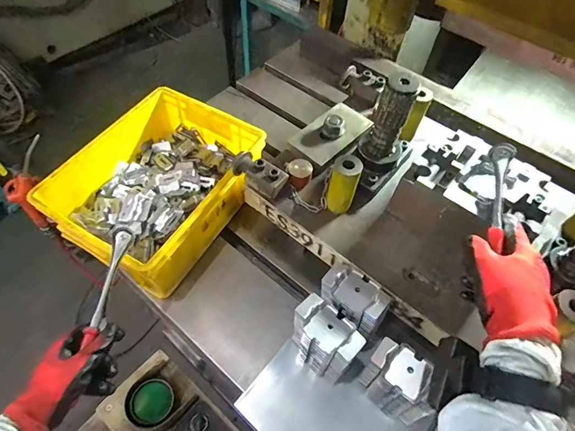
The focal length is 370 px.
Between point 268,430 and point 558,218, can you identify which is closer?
point 268,430

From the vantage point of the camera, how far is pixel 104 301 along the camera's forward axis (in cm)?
47.1

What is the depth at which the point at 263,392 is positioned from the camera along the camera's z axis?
0.564m

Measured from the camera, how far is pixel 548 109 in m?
1.101

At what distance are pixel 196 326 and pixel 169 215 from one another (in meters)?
0.190

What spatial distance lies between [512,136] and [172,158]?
71.2cm

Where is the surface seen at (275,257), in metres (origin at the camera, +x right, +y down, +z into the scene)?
(-0.025, 0.081, 0.721)

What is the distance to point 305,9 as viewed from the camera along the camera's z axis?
139.2 centimetres

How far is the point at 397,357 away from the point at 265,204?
0.300 meters

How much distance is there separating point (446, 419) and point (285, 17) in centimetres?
146.9

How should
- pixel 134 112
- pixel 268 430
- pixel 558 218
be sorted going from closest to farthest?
pixel 268 430
pixel 558 218
pixel 134 112

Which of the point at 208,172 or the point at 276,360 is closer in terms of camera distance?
the point at 276,360

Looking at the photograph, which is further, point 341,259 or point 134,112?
point 134,112

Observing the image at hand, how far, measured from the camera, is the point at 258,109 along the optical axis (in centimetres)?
91.0

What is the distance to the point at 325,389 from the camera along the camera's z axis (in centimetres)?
57.9

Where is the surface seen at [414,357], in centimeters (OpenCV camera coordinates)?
(16.2, 18.3, 48.3)

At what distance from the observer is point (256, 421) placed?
54.6 cm

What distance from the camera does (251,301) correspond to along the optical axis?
64.6 centimetres

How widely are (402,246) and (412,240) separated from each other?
18mm

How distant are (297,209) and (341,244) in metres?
0.091

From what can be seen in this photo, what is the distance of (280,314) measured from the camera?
0.635m

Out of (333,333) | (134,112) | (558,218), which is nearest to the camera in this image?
(333,333)

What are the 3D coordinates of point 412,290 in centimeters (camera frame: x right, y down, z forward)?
(17.4, 10.5, 52.6)
